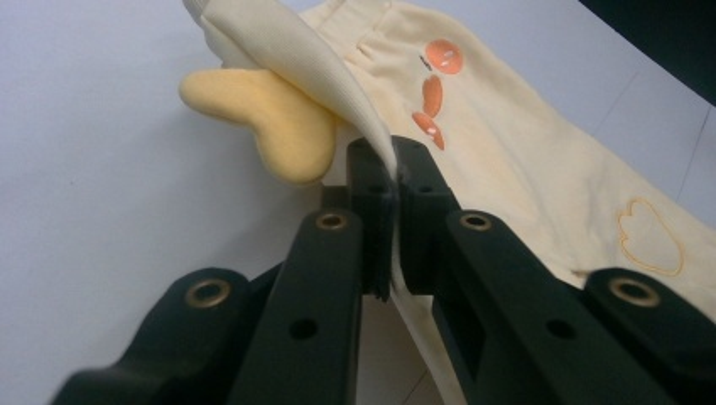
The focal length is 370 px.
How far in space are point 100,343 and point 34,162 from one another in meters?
0.089

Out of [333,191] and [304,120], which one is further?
[304,120]

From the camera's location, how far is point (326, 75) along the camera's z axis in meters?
0.109

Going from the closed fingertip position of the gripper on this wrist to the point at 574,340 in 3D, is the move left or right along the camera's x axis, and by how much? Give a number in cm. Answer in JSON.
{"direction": "right", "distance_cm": 2.6}

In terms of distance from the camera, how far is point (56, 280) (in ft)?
0.472

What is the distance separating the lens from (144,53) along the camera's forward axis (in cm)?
21.3

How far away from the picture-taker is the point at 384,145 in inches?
4.19

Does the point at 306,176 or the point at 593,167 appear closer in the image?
the point at 306,176

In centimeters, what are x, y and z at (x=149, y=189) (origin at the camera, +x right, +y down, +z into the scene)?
(-10.0, -0.6, 17.4)

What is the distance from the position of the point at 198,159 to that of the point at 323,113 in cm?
9.8

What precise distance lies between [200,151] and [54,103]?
71 mm

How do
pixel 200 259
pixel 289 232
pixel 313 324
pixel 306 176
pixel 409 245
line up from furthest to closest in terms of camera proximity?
pixel 289 232 → pixel 200 259 → pixel 306 176 → pixel 409 245 → pixel 313 324

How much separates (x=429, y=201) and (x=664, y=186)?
35.5 cm

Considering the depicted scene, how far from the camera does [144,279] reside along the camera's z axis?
0.508 feet

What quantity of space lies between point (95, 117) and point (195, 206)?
0.070m

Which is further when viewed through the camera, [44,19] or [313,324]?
[44,19]

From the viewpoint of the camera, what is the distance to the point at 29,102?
0.176 metres

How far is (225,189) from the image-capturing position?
0.188 m

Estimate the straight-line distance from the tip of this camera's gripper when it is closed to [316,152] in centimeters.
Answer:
2.5

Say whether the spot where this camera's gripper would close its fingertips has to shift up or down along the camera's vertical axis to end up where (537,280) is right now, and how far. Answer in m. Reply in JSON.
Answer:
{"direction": "down", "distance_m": 0.018}

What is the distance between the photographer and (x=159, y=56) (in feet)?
0.707

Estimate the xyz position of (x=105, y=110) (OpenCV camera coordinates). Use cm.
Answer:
(-13.0, -4.8, 18.7)

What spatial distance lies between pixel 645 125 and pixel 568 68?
0.099m

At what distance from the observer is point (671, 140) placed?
0.377 meters

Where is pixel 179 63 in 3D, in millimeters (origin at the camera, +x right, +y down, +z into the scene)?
(-107, -84, 218)

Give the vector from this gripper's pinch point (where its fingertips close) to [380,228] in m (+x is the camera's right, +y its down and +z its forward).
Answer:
(0.001, 0.011, -0.018)

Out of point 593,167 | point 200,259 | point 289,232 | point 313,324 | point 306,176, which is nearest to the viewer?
point 313,324
